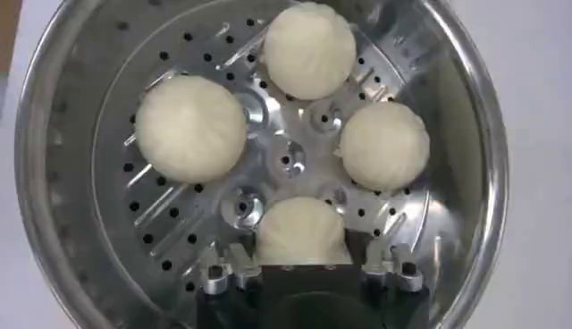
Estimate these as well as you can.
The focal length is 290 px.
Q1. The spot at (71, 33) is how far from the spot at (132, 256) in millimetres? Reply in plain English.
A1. It comes to 140mm.

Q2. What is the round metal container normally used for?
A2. Steaming food.

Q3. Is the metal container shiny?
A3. Yes, its metal surface is shiny.

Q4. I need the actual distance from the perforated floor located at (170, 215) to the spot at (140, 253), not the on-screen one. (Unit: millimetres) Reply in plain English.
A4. Roughly 32mm.

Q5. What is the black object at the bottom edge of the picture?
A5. It is the gripper.

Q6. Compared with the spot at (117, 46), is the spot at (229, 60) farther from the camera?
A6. yes

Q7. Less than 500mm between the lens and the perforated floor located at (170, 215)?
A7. yes

